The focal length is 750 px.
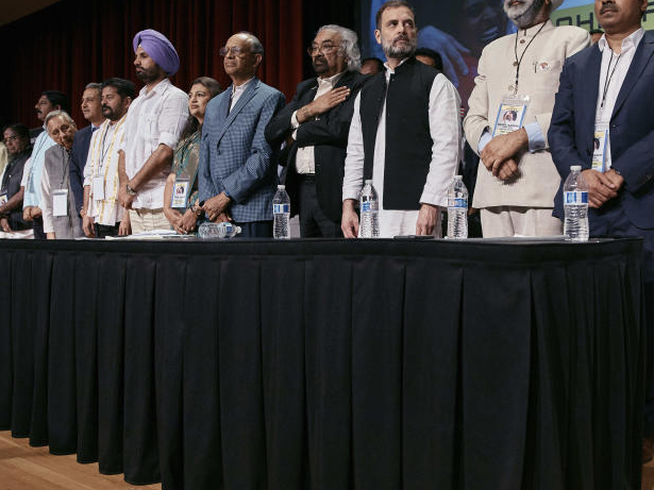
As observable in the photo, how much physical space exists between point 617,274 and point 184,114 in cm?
259

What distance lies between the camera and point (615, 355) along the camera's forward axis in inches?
64.6

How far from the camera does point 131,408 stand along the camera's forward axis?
2.15 meters

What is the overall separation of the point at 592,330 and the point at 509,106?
111 cm

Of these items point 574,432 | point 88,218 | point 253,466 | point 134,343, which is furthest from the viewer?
point 88,218

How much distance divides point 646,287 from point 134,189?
2514mm

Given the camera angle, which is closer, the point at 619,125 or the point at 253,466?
the point at 253,466

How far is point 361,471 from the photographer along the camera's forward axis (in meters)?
1.55

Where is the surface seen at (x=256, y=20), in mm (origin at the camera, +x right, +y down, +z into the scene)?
(-577, -1858, 6210)

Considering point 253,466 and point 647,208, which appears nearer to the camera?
point 253,466

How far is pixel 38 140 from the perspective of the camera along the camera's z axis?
5436 millimetres

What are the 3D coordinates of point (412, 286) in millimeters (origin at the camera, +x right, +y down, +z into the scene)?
(172, 83, 1504)

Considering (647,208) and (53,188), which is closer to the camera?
(647,208)

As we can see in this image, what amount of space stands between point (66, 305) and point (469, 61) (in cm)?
321

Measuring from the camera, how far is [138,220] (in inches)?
153

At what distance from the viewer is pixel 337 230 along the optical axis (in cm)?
312

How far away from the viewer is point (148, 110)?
3.84m

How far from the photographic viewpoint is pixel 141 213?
3.85 meters

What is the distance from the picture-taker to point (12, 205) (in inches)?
223

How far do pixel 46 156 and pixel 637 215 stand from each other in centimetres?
408

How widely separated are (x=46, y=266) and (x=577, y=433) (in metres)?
1.81

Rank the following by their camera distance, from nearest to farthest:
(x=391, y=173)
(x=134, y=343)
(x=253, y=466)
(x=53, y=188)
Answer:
(x=253, y=466), (x=134, y=343), (x=391, y=173), (x=53, y=188)

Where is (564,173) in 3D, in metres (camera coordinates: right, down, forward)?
(0.73, -0.22, 2.27)
